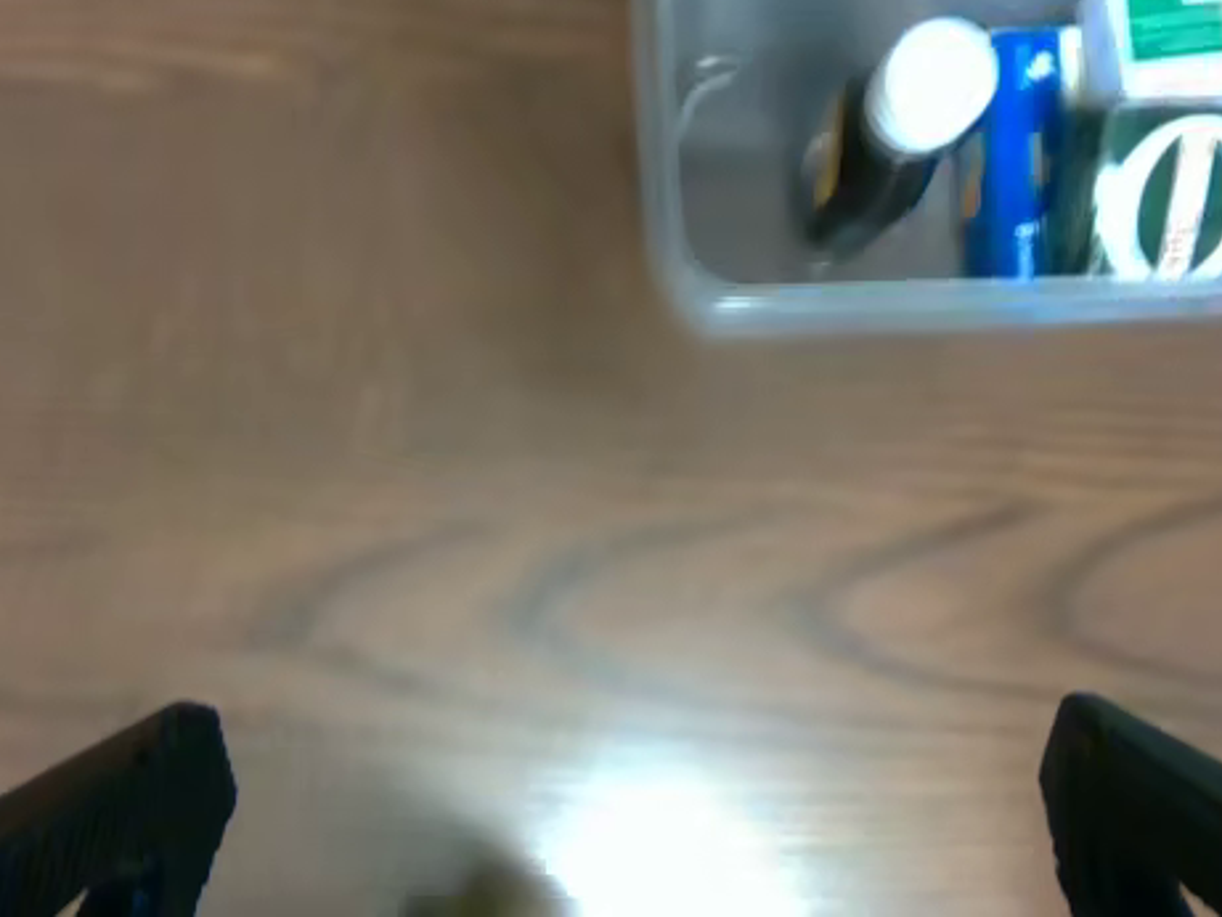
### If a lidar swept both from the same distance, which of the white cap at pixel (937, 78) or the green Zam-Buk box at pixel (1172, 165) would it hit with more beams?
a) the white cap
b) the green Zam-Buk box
b)

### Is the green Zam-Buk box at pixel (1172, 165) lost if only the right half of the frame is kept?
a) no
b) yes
a)

